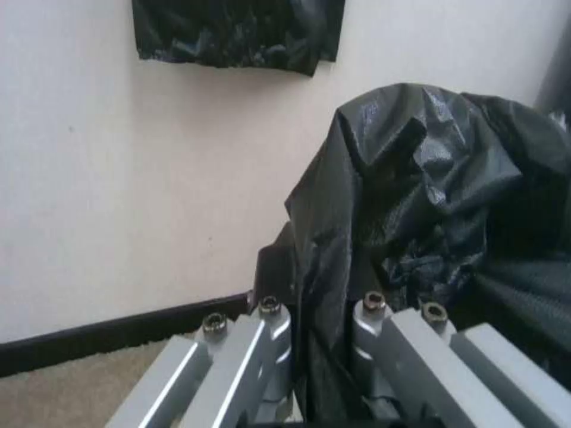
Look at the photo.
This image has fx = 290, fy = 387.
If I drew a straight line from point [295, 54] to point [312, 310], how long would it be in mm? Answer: 398 millimetres.
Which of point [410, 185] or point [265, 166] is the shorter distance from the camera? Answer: Point [410, 185].
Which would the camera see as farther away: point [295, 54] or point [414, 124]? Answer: Point [295, 54].
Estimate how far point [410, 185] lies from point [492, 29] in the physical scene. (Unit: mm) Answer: 667 millimetres.
